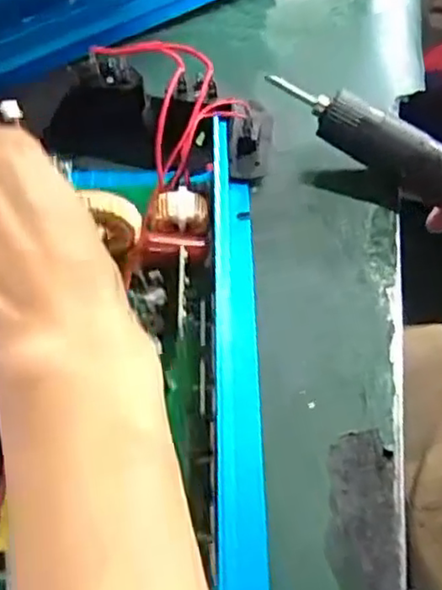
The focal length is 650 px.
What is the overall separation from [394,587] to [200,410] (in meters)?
0.114

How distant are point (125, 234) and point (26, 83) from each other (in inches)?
7.14

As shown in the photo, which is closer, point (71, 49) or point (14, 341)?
point (14, 341)

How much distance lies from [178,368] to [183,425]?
0.086 ft

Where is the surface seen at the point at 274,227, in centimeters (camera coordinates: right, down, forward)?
(3.2, -4.0, 38.4)

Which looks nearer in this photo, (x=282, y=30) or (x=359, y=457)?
(x=359, y=457)

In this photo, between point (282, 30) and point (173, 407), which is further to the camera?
point (282, 30)

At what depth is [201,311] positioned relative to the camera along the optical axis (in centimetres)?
31.5

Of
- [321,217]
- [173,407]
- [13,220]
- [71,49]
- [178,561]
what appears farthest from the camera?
[71,49]

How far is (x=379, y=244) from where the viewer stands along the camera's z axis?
381mm

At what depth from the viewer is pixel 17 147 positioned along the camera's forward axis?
0.255 metres

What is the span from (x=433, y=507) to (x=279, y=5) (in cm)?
38.2

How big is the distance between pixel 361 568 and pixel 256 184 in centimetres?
21.6

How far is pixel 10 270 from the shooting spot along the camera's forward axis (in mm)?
222

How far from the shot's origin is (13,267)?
0.223 m

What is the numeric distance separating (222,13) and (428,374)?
324 mm

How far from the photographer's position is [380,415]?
0.330 meters

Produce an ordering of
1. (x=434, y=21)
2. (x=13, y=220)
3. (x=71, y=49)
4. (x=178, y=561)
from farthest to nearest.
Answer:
(x=434, y=21)
(x=71, y=49)
(x=13, y=220)
(x=178, y=561)

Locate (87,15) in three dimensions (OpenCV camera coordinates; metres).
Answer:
(-0.094, -0.196, 0.442)

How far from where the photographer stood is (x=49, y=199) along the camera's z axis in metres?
0.246

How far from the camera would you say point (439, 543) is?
430mm

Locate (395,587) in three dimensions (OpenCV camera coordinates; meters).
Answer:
(0.076, 0.126, 0.291)

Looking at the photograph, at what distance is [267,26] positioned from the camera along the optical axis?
482 mm
